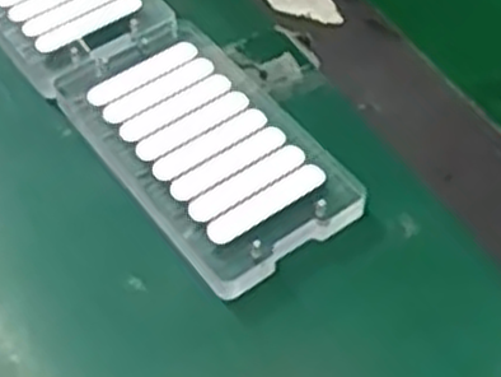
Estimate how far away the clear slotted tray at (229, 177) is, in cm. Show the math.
Opposite edges: (119, 38), (297, 250)
Actual size ~ 11.0 cm
Size in pixels = sqrt((297 - 119)**2 + (250 - 38)**2) = 277 px
Focal length ~ 940 px
Depth = focal length * actual size / size in pixels = 940 * 11.0 / 277 = 37.3 cm
